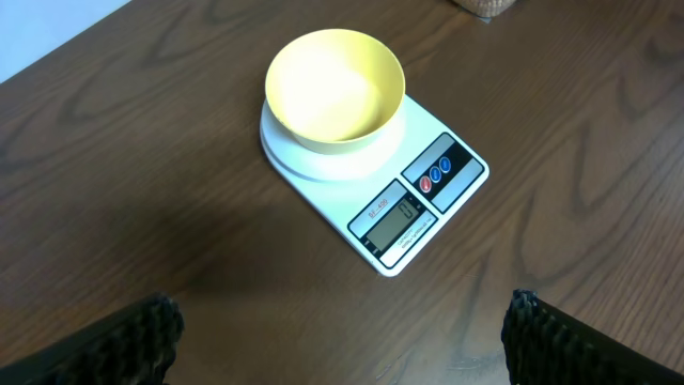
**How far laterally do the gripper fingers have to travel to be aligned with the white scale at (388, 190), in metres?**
For the white scale at (388, 190): 0.041 m right.

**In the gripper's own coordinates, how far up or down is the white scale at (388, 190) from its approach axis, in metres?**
Move 0.069 m down.

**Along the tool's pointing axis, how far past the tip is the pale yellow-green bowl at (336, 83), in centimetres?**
About 27.4 cm along the axis.

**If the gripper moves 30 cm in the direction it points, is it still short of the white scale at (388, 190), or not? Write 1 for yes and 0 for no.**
0

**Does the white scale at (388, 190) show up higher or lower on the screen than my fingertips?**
The white scale at (388, 190) is higher in the image.

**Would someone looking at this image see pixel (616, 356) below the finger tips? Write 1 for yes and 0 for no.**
1.

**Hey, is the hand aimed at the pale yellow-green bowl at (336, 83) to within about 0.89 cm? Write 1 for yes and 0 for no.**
0

